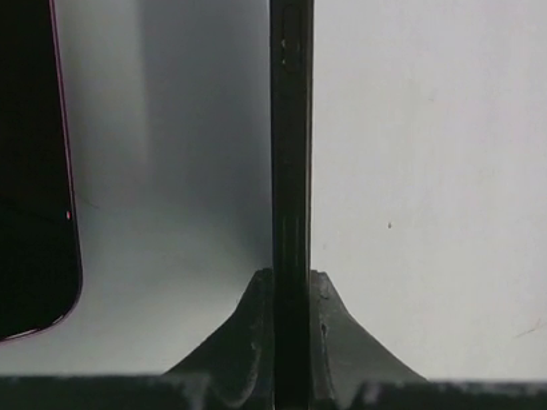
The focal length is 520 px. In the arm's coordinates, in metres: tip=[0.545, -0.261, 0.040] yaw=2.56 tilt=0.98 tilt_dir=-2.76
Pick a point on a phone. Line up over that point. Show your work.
Phone: at (290, 87)
Spot straight below the gripper: (246, 260)
Offset right in the picture ≈ -0.030 m (measured in the arm's xy plane; from this camera angle, the point appears right of the landing spot)
Offset up in the picture ≈ 0.047 m
Picture right, in the arm's axes = (cos(yaw), sin(yaw)) = (cos(2.56), sin(2.56)) = (-0.836, 0.549)
Picture up, in the arm's axes = (-sin(yaw), cos(yaw)) = (-0.549, -0.836)
Move = offset right × picture right + offset up × picture up = -0.030 × (-0.836, 0.549) + 0.047 × (-0.549, -0.836) = (-0.001, -0.056) m
Target = tip + move = (0.545, -0.261) + (-0.001, -0.056) = (0.544, -0.317) m
Distance to move = √((-0.001)² + (-0.056)²) = 0.056 m
Already lined up (within 0.02 m)? 0.056 ≥ 0.02, so no
